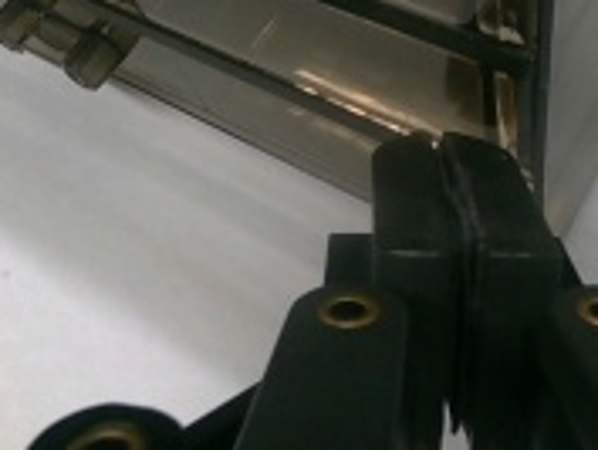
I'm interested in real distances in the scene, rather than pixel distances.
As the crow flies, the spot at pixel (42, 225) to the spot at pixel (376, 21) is 11.9 centimeters.
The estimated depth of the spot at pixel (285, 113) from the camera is 12.4 centimeters.
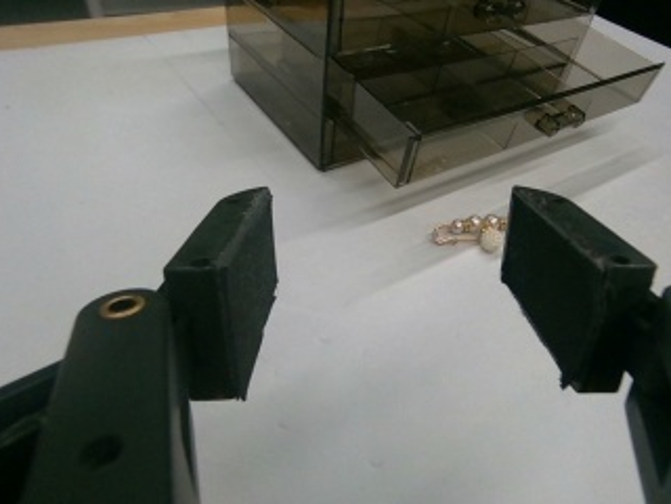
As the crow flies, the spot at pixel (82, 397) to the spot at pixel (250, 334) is 3.7 centimeters.
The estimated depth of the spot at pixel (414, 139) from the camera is 20.5 centimeters.
